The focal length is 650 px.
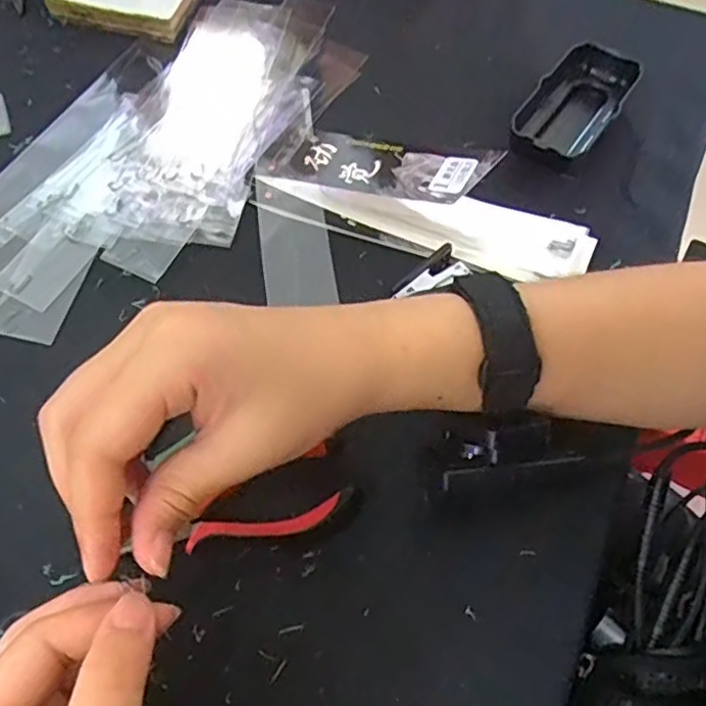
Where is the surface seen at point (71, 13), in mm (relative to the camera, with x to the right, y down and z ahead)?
(-209, -252, 486)

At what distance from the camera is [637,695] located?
0.319m

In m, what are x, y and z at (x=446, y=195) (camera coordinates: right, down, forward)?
(0.051, -0.087, 0.361)

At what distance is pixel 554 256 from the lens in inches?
15.07

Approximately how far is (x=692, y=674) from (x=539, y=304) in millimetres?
190

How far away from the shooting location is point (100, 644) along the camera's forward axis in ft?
0.678

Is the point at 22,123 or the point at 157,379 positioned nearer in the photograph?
the point at 157,379

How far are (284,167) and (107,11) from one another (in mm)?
195

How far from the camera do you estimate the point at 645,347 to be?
30.2 cm

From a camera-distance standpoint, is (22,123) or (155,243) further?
(22,123)

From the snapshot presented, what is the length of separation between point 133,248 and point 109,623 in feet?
0.759

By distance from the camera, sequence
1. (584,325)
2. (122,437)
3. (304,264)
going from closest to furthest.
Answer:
(122,437) < (584,325) < (304,264)

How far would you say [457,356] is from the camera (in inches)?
10.53

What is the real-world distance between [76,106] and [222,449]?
330mm

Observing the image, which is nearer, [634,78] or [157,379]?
[157,379]

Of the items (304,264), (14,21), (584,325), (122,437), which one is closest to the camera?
(122,437)

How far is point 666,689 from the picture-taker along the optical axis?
1.021ft

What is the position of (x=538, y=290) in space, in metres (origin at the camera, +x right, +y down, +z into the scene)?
(0.083, -0.028, 0.295)

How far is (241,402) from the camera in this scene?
0.768 feet

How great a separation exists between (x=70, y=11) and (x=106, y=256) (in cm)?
23.2

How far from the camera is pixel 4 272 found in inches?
14.90

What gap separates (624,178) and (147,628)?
38.0cm

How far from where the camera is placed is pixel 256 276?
37.9cm
